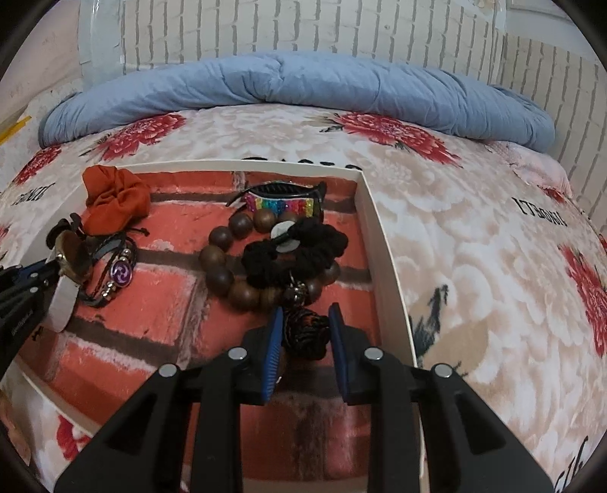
Given the spot at (264, 189) and the spot at (384, 259), return the one closer to the camera.
the spot at (384, 259)

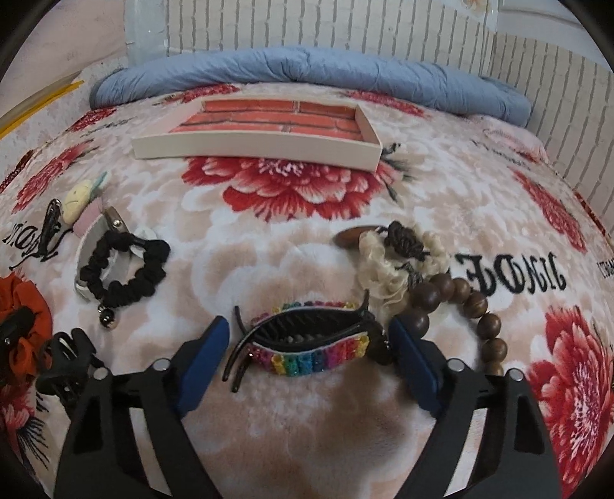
Given the spot at (146, 105) and the spot at (281, 280), return the one closer to the camera.
the spot at (281, 280)

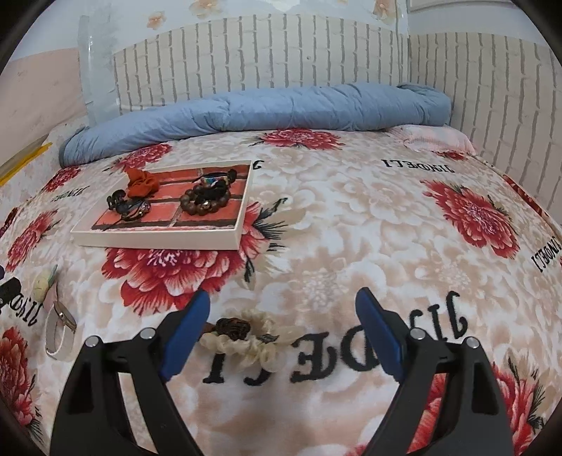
Given the spot at (266, 397) and the spot at (136, 75), return the one closer to the camera.
the spot at (266, 397)

